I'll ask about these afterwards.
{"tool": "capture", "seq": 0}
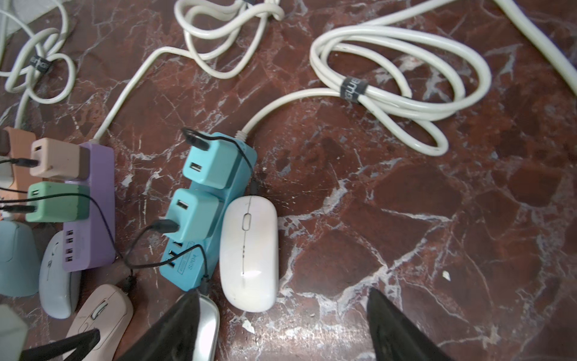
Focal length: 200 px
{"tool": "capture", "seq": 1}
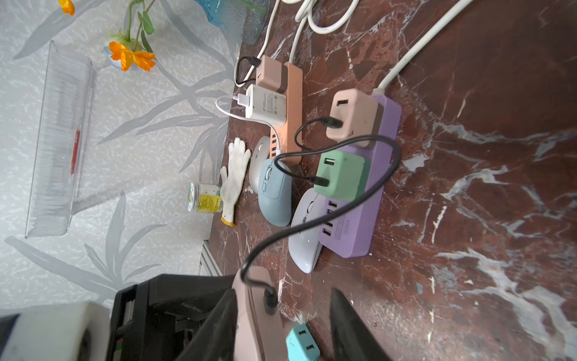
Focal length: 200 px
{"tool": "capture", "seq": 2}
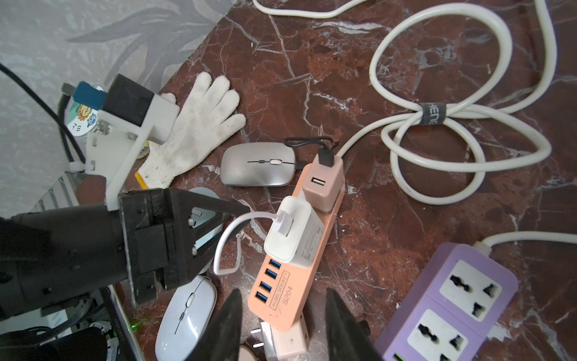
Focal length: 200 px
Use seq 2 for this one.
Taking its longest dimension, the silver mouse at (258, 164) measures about 10.2 cm.
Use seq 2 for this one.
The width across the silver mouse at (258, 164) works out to 5.6 cm.
